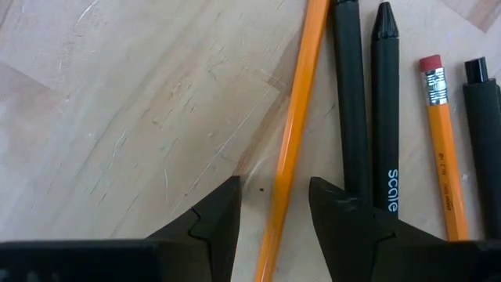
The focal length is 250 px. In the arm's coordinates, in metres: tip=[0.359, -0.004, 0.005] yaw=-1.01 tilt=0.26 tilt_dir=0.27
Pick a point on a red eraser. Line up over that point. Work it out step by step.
Red eraser: pixel (430, 63)
Spot straight below the gripper: (276, 188)
Error right in the image ≈ 0.059 m
Error up in the image ≈ 0.051 m
Image right, in the arm's axes = (cos(yaw), sin(yaw)) = (cos(-1.01), sin(-1.01)) = (0.532, -0.847)
Image up, in the arm's axes = (-sin(yaw), cos(yaw)) = (0.847, 0.532)
Move = error right × image right + error up × image up = 0.059 × (0.532, -0.847) + 0.051 × (0.847, 0.532) = (0.075, -0.023) m
Target = tip + move = (0.359, -0.004) + (0.075, -0.023) = (0.434, -0.027) m
Length of the move = √(0.075² + (-0.023)²) = 0.078 m
Lined up before moving (within 0.02 m)? 0.078 ≥ 0.02, so no
